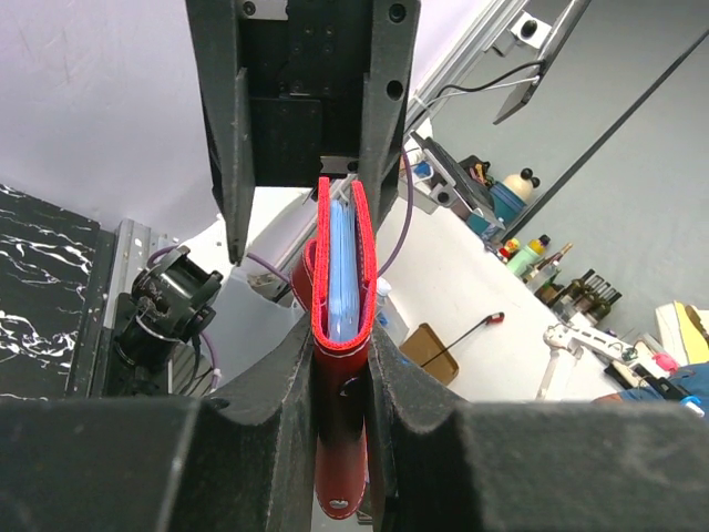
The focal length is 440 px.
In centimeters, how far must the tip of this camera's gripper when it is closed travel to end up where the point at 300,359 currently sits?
5.2

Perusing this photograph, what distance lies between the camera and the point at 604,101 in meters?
2.768

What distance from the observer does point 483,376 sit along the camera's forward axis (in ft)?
7.997

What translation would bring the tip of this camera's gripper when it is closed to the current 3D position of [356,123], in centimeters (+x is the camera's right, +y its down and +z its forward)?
(0.7, -9.7, 8.6)

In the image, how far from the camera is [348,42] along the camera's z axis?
20.9cm

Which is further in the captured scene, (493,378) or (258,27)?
(493,378)

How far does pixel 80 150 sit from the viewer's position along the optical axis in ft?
2.040

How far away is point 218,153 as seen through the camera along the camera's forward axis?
0.619 feet

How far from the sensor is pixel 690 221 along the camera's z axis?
91.68 inches

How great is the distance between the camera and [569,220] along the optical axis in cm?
270.8

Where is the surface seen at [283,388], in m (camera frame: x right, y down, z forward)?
(-0.012, 0.022, 0.081)

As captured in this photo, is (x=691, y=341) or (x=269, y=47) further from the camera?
(x=691, y=341)

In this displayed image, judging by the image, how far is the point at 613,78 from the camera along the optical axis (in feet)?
9.102

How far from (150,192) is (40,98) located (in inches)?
7.46

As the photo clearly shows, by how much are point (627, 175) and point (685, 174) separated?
27.6 cm

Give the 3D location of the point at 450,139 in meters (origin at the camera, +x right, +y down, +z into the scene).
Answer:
(0.815, -1.023, 3.397)

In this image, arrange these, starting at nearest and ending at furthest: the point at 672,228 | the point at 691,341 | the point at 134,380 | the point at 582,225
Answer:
1. the point at 134,380
2. the point at 691,341
3. the point at 672,228
4. the point at 582,225

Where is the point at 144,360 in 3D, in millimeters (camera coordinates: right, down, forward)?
(-236, 106, 504)

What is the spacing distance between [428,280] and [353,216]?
9.157 feet

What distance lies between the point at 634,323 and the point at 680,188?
80.8cm

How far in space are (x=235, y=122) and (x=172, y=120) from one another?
521 mm

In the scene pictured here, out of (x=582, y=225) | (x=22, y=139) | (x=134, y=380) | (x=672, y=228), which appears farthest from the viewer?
(x=582, y=225)

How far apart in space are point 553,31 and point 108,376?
749 millimetres

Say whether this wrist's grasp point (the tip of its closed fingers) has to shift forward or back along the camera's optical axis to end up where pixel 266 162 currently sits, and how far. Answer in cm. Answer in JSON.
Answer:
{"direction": "forward", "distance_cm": 9.2}

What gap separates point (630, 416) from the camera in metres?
0.033

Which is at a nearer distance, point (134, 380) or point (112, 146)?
point (134, 380)

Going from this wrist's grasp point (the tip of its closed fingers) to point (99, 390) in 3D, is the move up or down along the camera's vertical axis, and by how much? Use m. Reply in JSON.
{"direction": "down", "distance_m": 0.111}
